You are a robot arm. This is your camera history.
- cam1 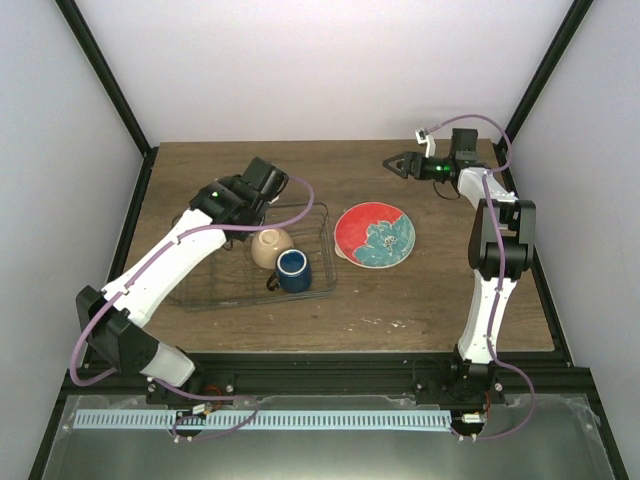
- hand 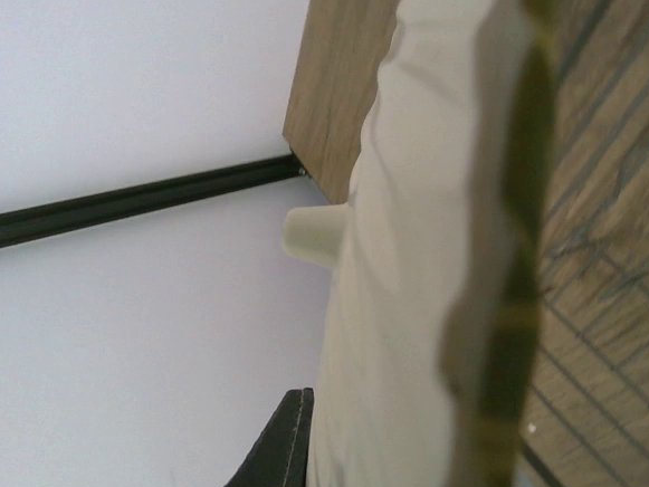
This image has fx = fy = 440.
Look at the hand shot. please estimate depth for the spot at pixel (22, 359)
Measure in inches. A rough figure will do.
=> 18 inches
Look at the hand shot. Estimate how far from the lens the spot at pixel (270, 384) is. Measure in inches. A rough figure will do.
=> 19 inches
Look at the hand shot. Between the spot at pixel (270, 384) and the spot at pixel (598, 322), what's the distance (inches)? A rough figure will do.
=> 13 inches
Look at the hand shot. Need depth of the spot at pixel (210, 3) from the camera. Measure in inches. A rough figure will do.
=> 18 inches
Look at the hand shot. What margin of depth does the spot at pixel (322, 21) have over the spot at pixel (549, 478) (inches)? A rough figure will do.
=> 4 inches
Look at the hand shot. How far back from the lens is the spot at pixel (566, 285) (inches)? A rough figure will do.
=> 13 inches
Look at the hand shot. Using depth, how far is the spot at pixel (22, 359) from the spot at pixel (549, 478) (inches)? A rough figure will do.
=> 21 inches
